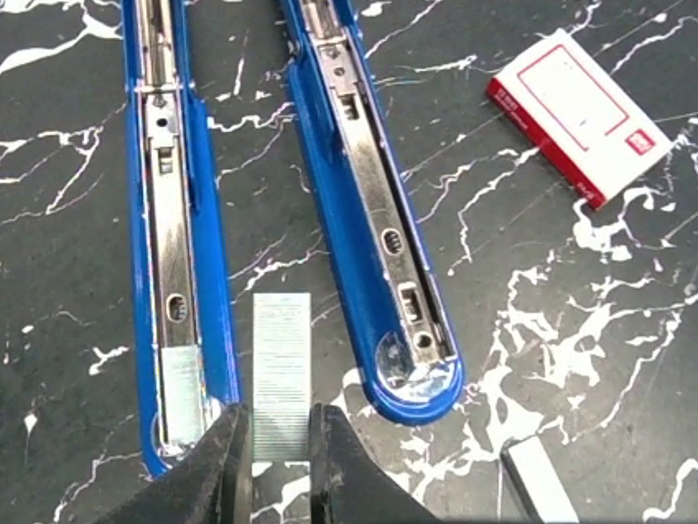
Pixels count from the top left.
What's the biggest dimension of the small white box at [581, 121]? (Unit: m) Just the number.
Answer:
0.068
What width must the gripper clear to close on the small white box at [581, 121]? (Unit: m) Just the number.
Answer:
0.042
Tell me the distance from the viewpoint to the small white box at [581, 121]. (Unit: m) Just the number.
Answer:
0.285
